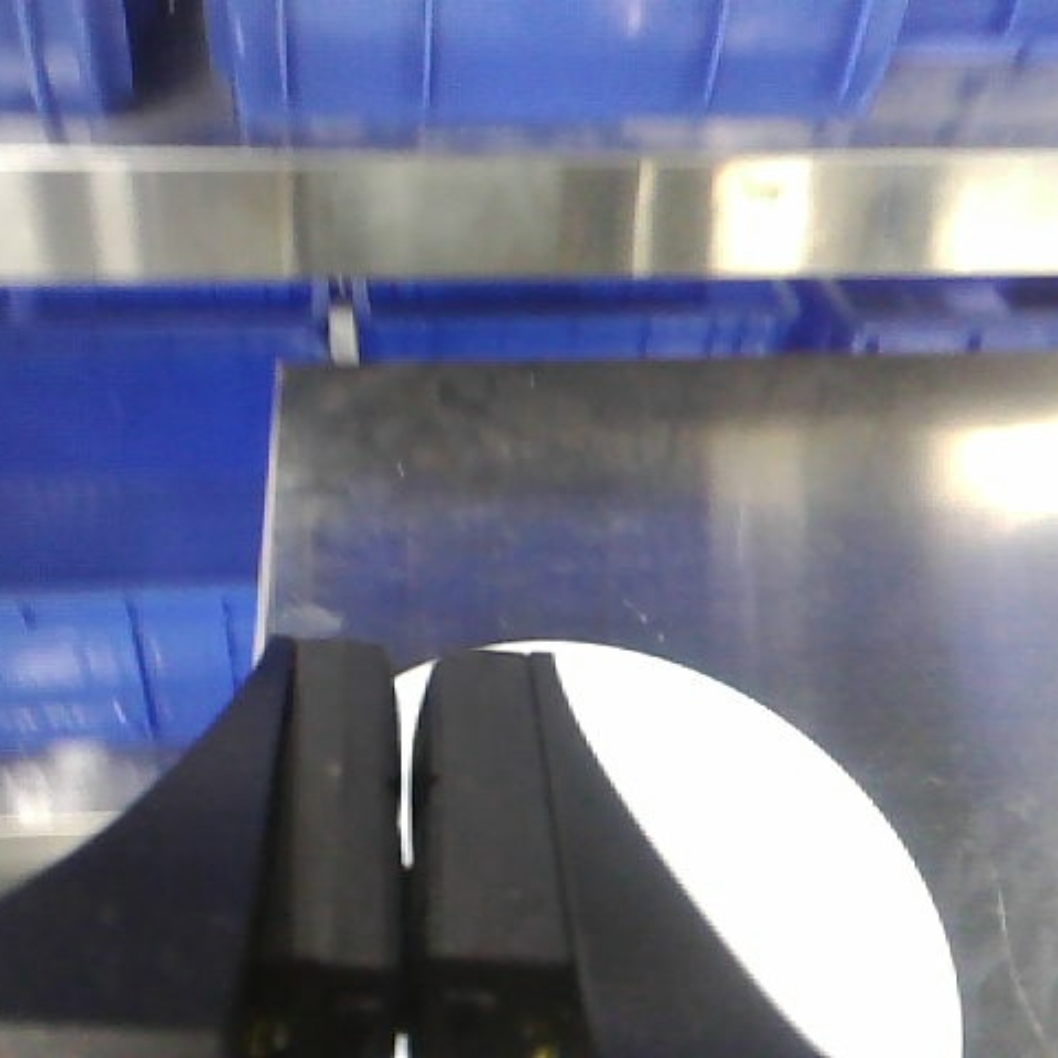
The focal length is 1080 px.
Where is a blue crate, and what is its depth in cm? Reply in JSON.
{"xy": [380, 67], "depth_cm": 49.6}
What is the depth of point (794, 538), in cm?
43.2
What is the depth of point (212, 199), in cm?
46.4
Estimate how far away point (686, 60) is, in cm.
50.2
